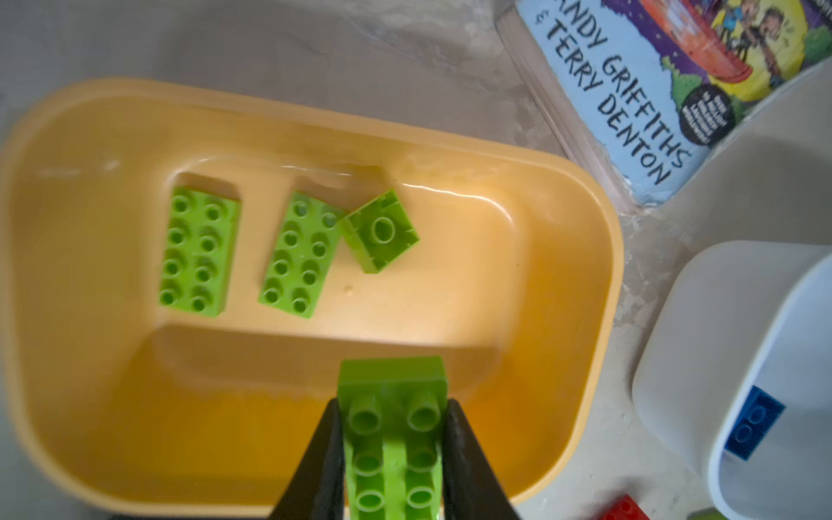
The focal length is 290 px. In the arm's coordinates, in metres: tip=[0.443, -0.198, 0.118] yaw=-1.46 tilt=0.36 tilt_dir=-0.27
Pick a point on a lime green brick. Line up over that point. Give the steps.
Lime green brick: pixel (391, 378)
Where the gripper would land: (403, 417)
Error right in the image ≈ -0.005 m
Error up in the image ≈ 0.021 m
Image right, in the arm's axes = (cos(yaw), sin(yaw)) = (cos(-1.46), sin(-1.46)) = (0.111, -0.994)
Image up, in the arm's axes = (-sin(yaw), cos(yaw)) = (0.994, 0.111)
Move = error right × image right + error up × image up = -0.005 × (0.111, -0.994) + 0.021 × (0.994, 0.111) = (0.020, 0.007) m
Target = tip + move = (0.443, -0.198) + (0.020, 0.007) = (0.463, -0.191) m
Length of the move = √(0.020² + 0.007²) = 0.021 m
Lined up before the move (within 0.02 m)? 0.021 ≥ 0.02, so no
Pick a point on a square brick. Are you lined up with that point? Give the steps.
Square brick: pixel (380, 229)
Where the gripper would land: (403, 417)
Error right in the image ≈ -0.002 m
Error up in the image ≈ 0.053 m
Image right, in the arm's axes = (cos(yaw), sin(yaw)) = (cos(-1.46), sin(-1.46)) = (0.111, -0.994)
Image up, in the arm's axes = (-sin(yaw), cos(yaw)) = (0.994, 0.111)
Move = error right × image right + error up × image up = -0.002 × (0.111, -0.994) + 0.053 × (0.994, 0.111) = (0.052, 0.008) m
Target = tip + move = (0.443, -0.198) + (0.052, 0.008) = (0.495, -0.190) m
Length of the move = √(0.052² + 0.008²) = 0.053 m
Lined up (within 0.02 m)? 0.053 ≥ 0.02, so no
